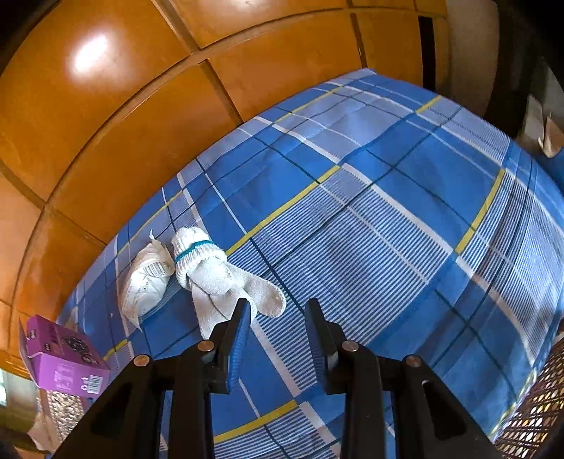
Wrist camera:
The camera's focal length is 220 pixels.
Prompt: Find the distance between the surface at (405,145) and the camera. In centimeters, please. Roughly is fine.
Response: 21 centimeters from the camera.

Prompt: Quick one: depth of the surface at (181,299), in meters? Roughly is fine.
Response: 0.21 meters from the camera.

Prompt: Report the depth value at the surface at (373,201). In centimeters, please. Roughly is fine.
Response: It's 19 centimeters away.

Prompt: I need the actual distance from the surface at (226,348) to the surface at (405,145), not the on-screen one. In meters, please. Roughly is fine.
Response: Best guess: 0.27 meters.

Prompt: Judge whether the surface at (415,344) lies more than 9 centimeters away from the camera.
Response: Yep

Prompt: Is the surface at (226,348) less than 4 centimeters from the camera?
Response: Nope

